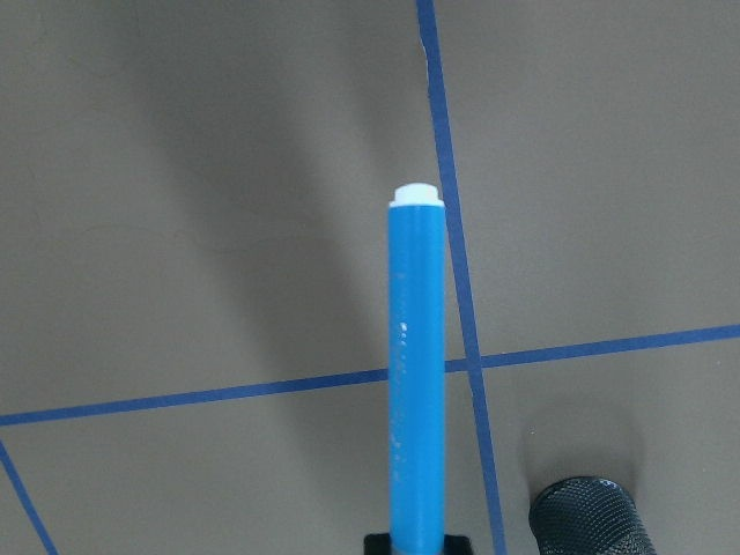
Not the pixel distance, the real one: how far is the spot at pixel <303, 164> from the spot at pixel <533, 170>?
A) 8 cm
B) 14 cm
B) 14 cm
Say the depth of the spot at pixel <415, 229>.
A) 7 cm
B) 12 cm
B) 12 cm
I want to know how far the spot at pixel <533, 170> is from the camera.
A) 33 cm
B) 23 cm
A) 33 cm
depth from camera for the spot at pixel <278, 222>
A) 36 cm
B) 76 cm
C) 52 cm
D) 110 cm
A) 36 cm
